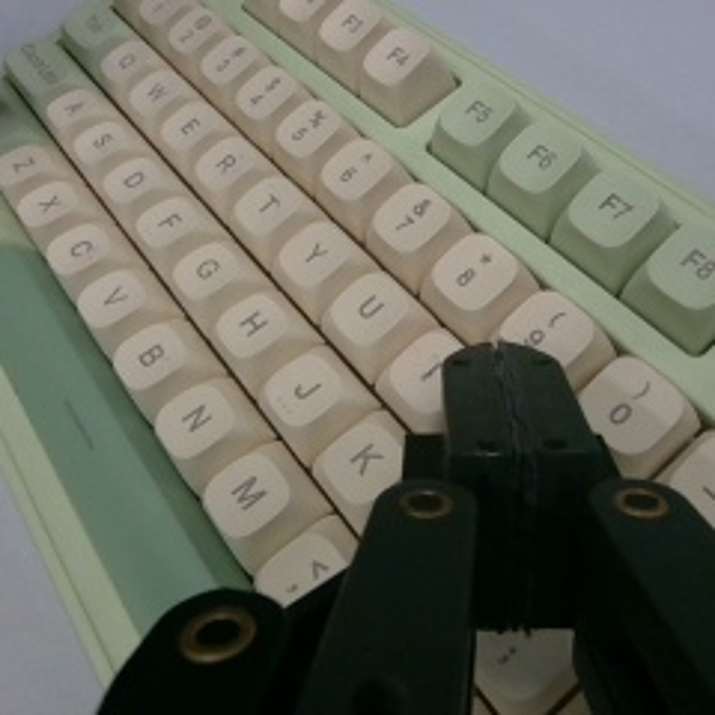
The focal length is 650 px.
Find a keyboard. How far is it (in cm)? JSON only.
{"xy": [254, 201], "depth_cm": 14.3}
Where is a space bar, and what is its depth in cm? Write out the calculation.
Position in the image: (162, 552)
Edges: (49, 458), (132, 405)
Apparent span = √((132 − 49)² + (458 − 405)²) = 98 px
Actual span ≈ 1.8 cm
Depth = focal length × actual span / apparent span = 650 × 1.8 / 98 = 11.9 cm
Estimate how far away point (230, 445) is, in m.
0.12
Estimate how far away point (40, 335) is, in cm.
13.6
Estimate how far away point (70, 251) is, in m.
0.14
